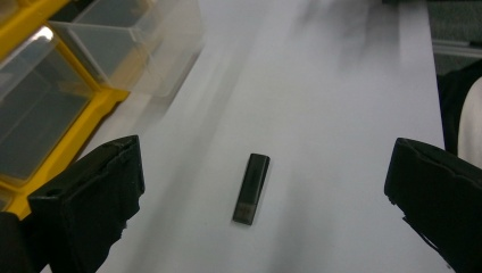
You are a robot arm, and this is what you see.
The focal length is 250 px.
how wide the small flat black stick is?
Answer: 0.6 in
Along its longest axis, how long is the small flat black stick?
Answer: 2.4 in
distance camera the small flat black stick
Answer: 8.2 in
